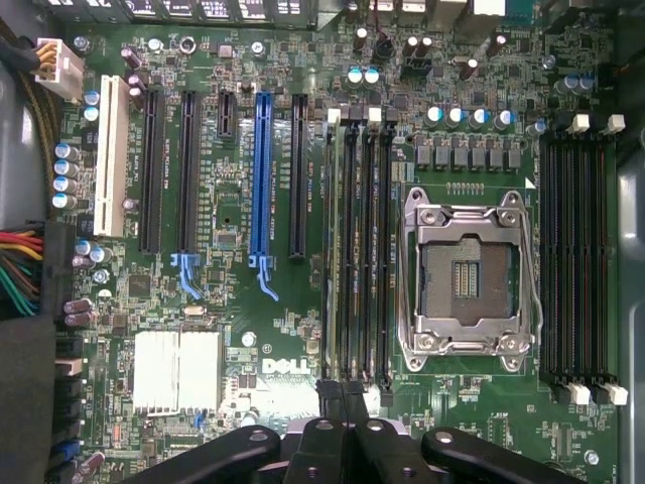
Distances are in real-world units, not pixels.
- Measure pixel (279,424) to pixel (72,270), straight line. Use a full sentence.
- The distance separating pixel (279,424) and pixel (72,270) is roughly 14.2 cm.
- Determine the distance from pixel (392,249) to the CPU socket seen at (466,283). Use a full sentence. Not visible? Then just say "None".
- The direct distance between pixel (392,249) and the CPU socket seen at (466,283) works out to 4.6 cm.
